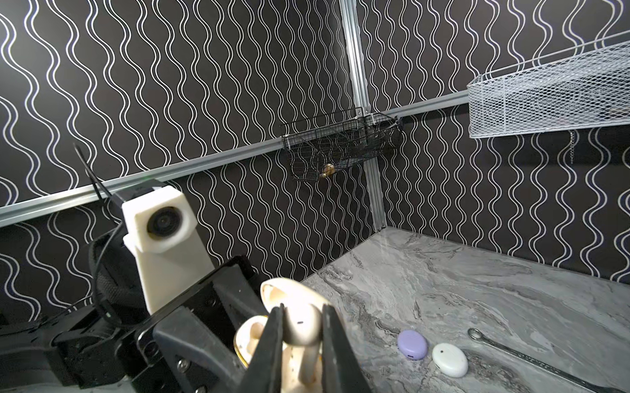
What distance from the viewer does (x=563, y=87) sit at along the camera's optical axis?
41.0cm

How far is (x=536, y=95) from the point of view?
16.83 inches

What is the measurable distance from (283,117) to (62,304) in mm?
629

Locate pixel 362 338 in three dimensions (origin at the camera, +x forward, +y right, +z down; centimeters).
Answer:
(47.0, 9.3, 26.7)

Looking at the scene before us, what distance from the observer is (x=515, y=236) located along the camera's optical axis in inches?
24.50

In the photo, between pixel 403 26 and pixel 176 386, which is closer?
pixel 176 386

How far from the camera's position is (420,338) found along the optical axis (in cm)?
42.9

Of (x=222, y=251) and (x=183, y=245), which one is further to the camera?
(x=222, y=251)

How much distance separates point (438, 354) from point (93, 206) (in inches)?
27.05

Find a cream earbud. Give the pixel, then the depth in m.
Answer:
(300, 325), 0.085 m

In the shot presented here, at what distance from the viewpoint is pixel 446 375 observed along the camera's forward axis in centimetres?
38.2

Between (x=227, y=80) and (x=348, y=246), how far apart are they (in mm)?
661

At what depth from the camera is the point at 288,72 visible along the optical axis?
662 millimetres

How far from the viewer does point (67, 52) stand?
0.383 m

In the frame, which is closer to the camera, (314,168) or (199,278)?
(199,278)

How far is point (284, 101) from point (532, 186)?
659mm

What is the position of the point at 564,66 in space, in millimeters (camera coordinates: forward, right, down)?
(416, 432, -212)

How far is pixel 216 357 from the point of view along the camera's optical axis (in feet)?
0.379
